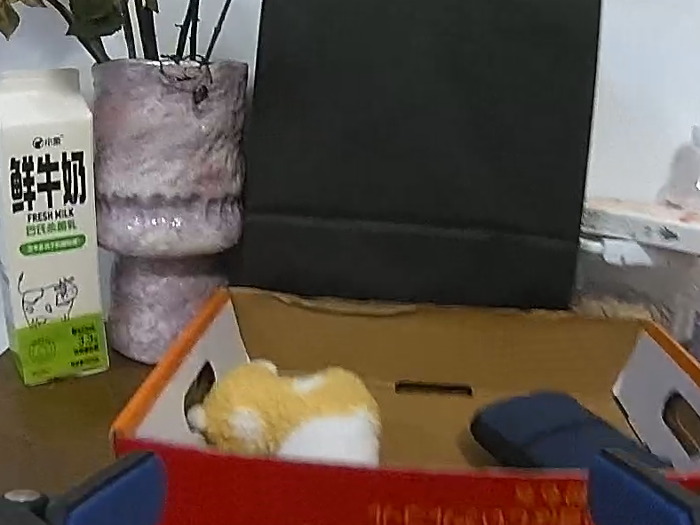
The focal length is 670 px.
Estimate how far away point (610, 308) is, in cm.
51.7
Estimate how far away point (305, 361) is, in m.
0.502
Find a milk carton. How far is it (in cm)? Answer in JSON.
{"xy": [49, 232], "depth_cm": 43.6}
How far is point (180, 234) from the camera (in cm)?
47.1
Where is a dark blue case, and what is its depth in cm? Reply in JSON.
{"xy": [546, 432], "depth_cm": 36.0}
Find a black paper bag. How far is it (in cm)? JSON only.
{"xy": [422, 136], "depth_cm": 47.0}
